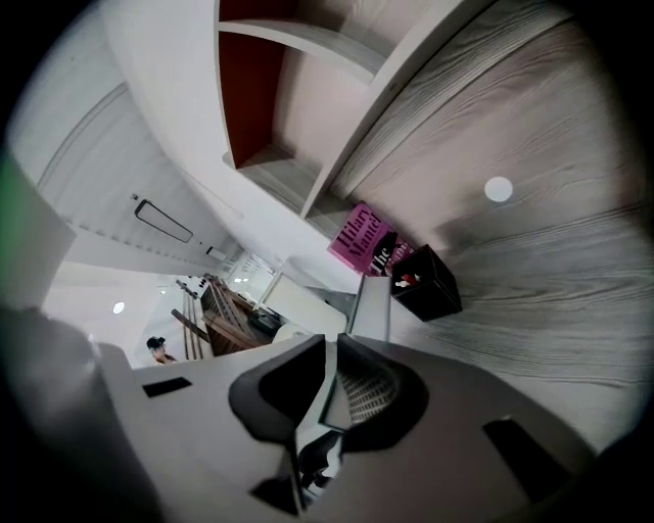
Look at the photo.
Q1. Please give distance of the black cube-shaped pen holder at pixel [424, 283] from pixel [269, 194].
A: 37.5 cm
B: 11.5 cm
C: 6.4 cm
D: 20.8 cm
A1. A

Q2. Say the depth of the black cube-shaped pen holder at pixel [424, 283].
A: 38.1 cm
B: 21.8 cm
C: 66.4 cm
A2. B

Q3. Not the pixel distance, the real one: how far is pixel [262, 222] from pixel [324, 153]?
A: 56.2 cm
B: 33.9 cm
C: 93.0 cm
A3. C

Q4. How much farther off is pixel [200, 289] than pixel [262, 222]?
A: 191.2 cm
B: 111.8 cm
C: 326.7 cm
D: 65.4 cm
A4. C

